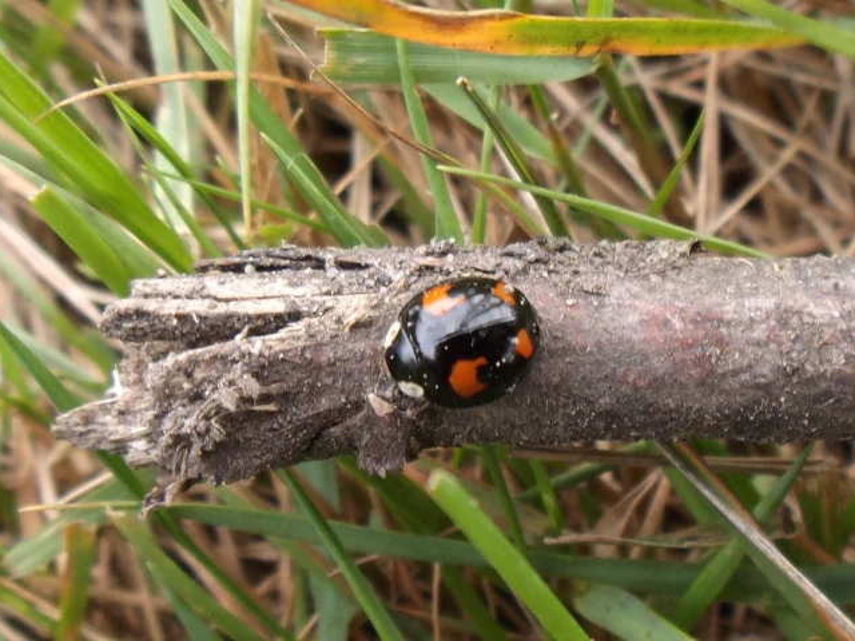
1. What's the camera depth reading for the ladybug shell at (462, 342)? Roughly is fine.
4 centimeters
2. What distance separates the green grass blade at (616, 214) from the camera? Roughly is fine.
5 centimeters
